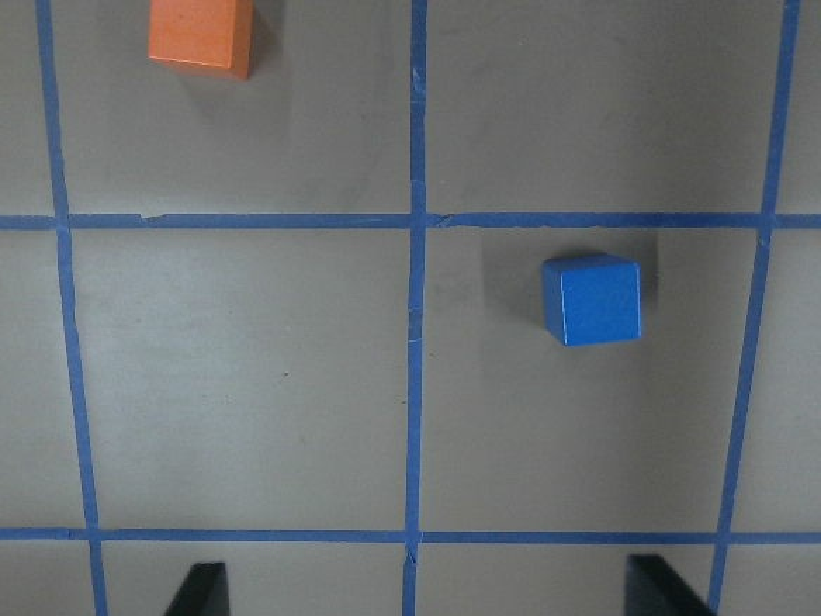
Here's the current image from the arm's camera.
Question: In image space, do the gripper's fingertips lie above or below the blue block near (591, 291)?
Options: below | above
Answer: below

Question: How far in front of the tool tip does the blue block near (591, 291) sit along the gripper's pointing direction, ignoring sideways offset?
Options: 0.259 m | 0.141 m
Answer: 0.259 m

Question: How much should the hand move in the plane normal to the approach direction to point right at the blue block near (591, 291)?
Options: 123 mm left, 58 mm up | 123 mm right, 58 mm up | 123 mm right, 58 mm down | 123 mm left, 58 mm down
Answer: 123 mm right, 58 mm up

